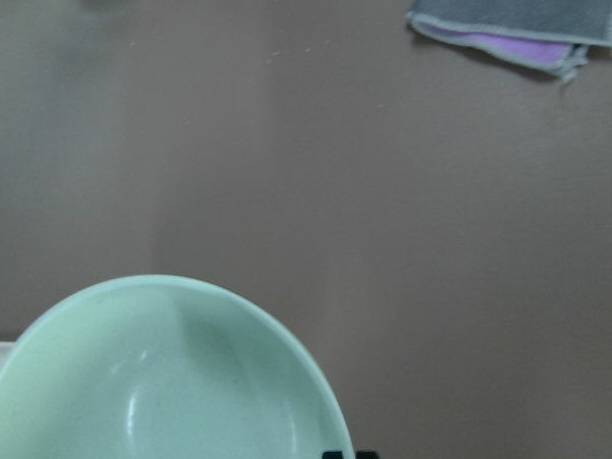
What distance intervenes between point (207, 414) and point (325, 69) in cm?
26.1

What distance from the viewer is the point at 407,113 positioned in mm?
330

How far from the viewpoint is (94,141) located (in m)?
0.416

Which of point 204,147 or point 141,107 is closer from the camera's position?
point 204,147

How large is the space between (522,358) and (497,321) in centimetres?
2.5

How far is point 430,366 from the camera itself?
292mm

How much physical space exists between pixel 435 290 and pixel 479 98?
0.441 feet

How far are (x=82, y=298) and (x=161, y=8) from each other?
1.064 feet

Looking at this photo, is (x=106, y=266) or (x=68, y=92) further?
(x=68, y=92)

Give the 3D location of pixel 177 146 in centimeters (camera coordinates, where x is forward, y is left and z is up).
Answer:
(38.7, 10.7, 6.9)

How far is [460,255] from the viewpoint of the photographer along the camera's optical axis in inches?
11.79

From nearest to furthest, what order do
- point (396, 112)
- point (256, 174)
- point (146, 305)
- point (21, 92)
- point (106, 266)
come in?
point (146, 305)
point (396, 112)
point (256, 174)
point (106, 266)
point (21, 92)

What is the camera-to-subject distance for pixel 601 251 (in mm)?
275

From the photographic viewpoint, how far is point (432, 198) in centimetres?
31.2

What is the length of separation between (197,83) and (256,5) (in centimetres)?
8.3

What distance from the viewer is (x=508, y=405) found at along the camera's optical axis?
0.275 meters

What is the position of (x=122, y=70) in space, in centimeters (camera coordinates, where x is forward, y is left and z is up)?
(42.2, 16.7, 14.4)

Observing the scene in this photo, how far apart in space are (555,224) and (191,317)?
8.80 inches

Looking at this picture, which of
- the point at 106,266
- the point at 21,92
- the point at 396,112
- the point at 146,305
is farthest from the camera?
the point at 21,92

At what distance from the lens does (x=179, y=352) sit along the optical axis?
21.5cm

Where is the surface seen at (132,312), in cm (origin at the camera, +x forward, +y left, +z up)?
(20.7, 7.7, -3.7)

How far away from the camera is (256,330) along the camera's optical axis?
0.215m

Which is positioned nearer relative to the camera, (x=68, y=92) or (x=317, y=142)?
(x=317, y=142)
